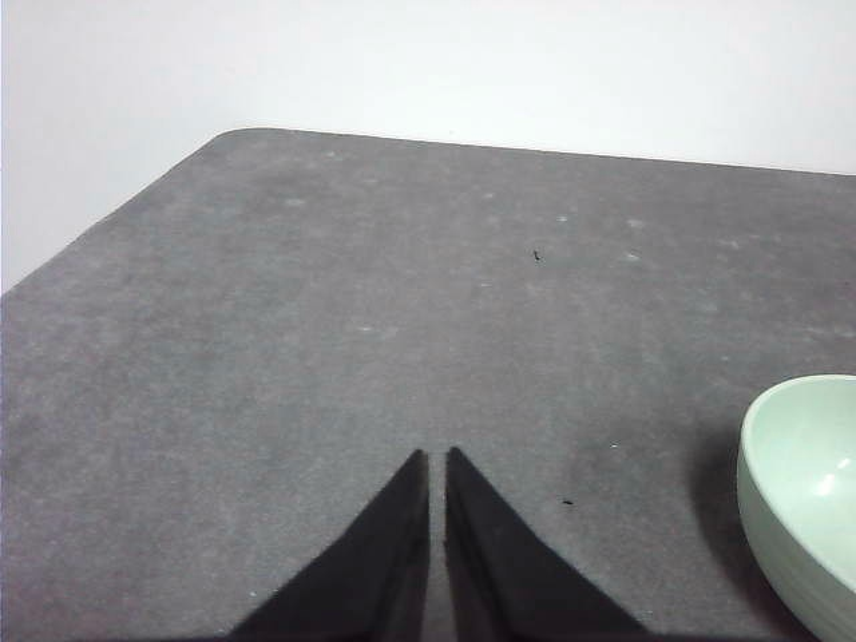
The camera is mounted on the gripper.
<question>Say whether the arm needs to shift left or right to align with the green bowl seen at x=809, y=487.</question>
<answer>Right, judging by the image.</answer>
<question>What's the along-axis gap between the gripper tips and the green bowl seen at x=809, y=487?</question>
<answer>Approximately 12.0 centimeters.</answer>
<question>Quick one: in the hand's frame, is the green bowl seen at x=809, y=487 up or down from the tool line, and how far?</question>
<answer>9.1 centimeters down in the wrist view.</answer>
